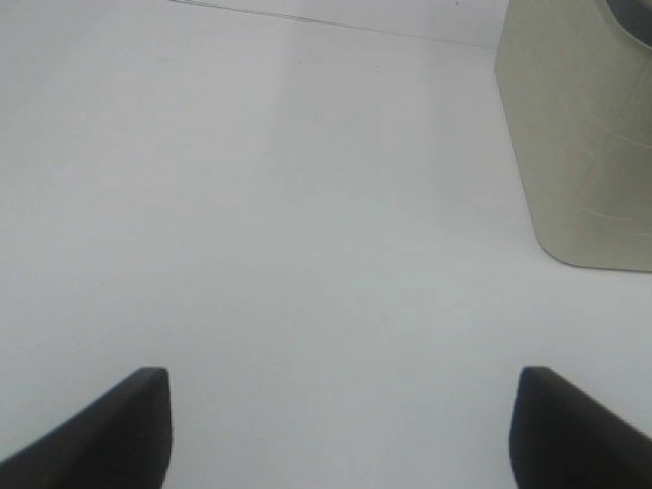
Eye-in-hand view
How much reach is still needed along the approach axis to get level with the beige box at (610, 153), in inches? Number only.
10.8
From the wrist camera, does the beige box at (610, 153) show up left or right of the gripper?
right
